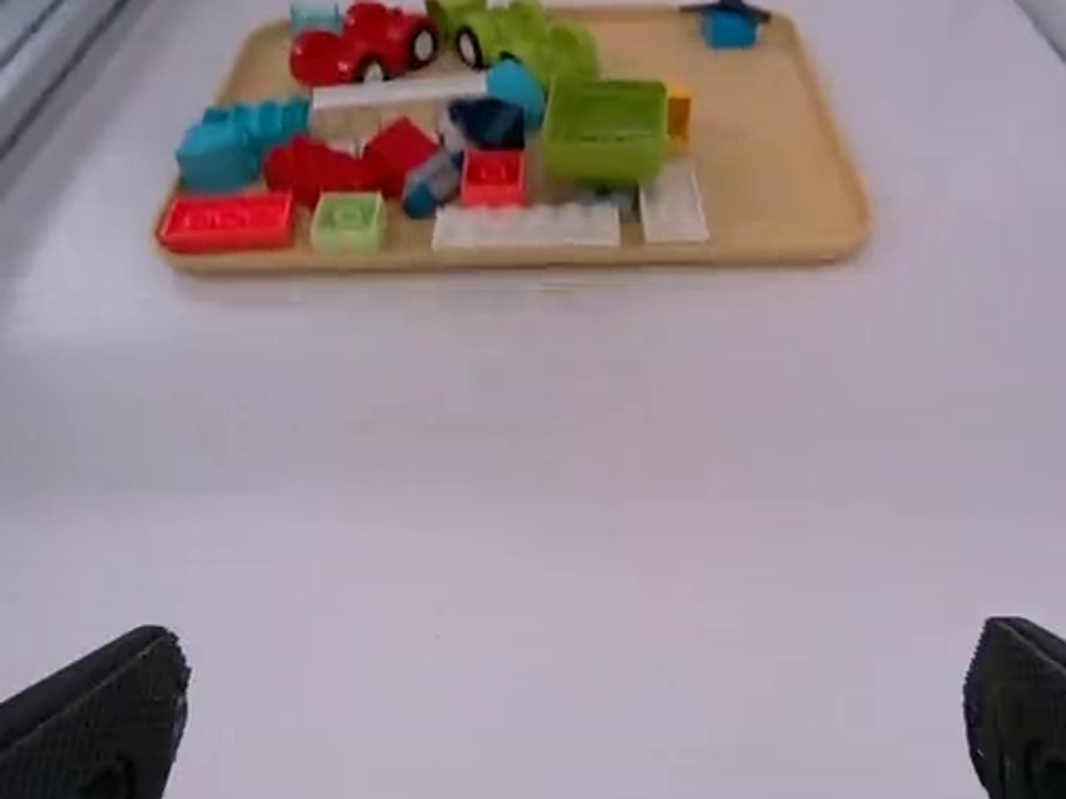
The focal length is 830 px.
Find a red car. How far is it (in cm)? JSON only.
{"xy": [356, 49], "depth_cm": 51.8}
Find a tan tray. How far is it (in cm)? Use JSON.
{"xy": [776, 158], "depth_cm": 48.2}
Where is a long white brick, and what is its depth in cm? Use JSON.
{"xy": [528, 226], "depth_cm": 42.5}
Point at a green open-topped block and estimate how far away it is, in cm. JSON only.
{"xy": [608, 123], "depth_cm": 46.0}
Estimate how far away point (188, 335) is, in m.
0.396
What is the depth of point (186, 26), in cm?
61.4
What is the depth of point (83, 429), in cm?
35.8
